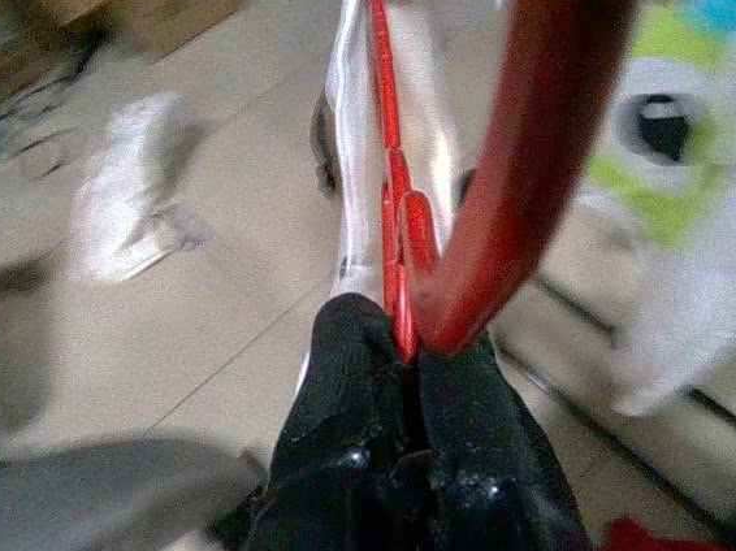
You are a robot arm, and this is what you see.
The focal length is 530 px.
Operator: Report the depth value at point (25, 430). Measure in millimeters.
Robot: 946
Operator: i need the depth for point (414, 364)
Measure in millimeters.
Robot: 73
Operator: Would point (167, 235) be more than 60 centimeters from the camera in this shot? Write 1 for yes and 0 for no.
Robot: 1
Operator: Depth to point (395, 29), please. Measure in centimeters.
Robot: 16.2
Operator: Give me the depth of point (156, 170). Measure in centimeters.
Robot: 114.1
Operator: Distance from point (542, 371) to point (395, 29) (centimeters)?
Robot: 76.4
